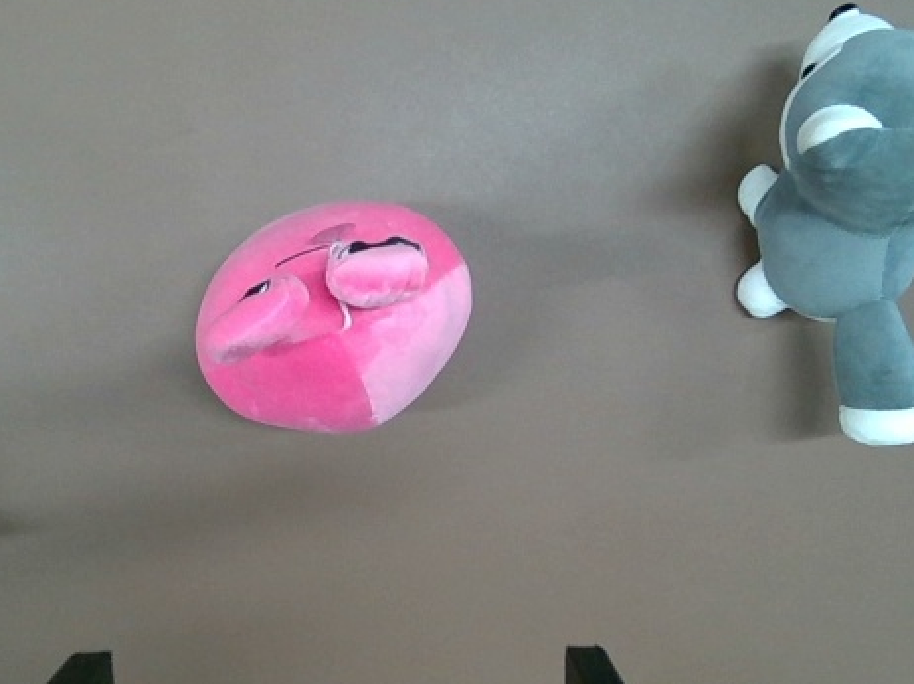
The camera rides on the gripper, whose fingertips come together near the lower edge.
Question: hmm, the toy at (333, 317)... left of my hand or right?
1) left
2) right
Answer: 1

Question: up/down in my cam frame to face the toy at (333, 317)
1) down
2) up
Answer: 2

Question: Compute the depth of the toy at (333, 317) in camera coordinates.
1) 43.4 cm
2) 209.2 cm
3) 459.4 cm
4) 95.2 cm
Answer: 1

